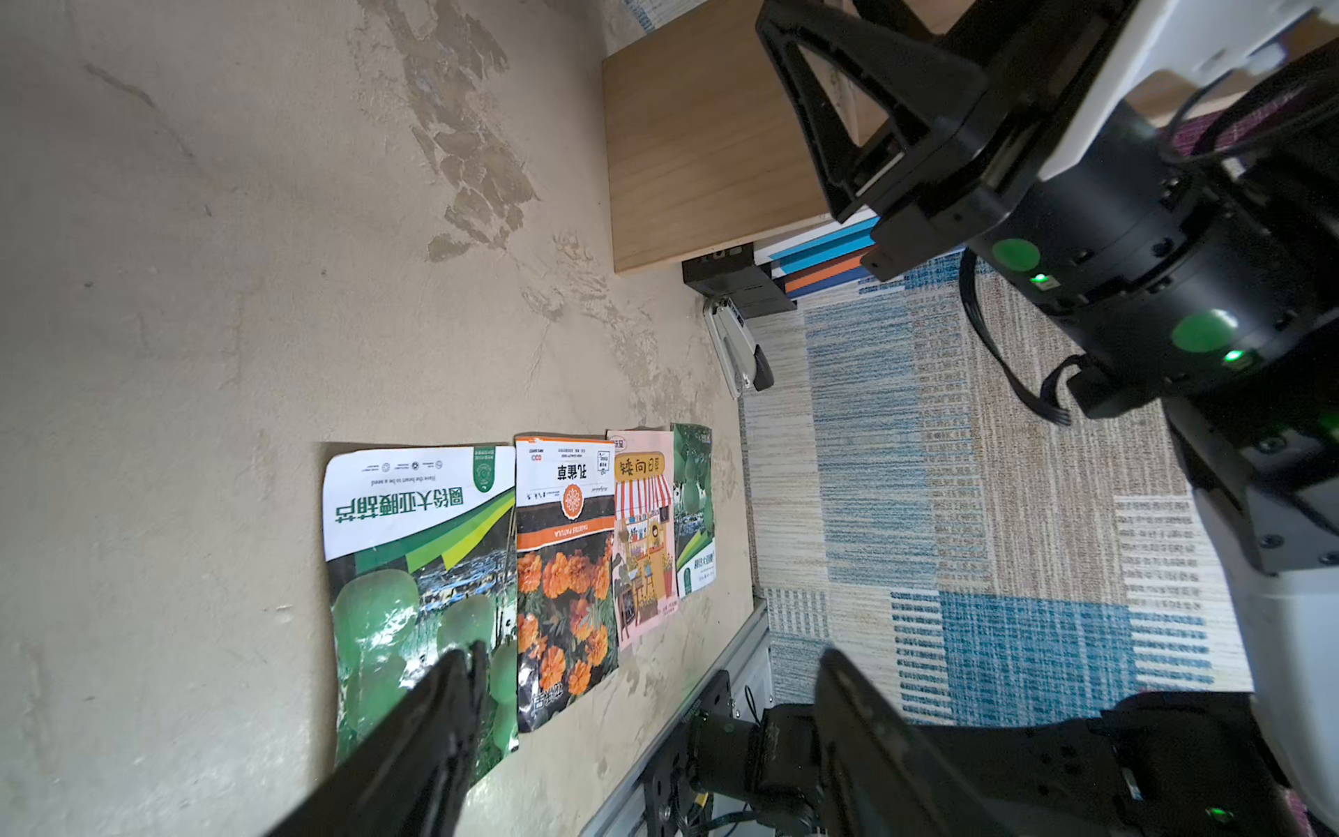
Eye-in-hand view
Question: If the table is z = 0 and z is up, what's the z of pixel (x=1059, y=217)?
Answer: ~27.9 cm

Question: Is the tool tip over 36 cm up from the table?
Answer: No

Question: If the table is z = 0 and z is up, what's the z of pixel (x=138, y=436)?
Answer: ~0.0 cm

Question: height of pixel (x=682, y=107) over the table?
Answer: ~8.0 cm

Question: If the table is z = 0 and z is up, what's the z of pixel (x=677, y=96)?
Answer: ~7.5 cm

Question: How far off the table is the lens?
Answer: ~22.8 cm

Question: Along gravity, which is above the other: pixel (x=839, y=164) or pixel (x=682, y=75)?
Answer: Pixel (x=839, y=164)

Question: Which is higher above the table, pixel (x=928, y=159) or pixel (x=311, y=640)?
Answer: Pixel (x=928, y=159)

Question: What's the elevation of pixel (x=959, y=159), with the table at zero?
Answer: ~24.9 cm

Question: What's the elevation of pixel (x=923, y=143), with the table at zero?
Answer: ~24.0 cm

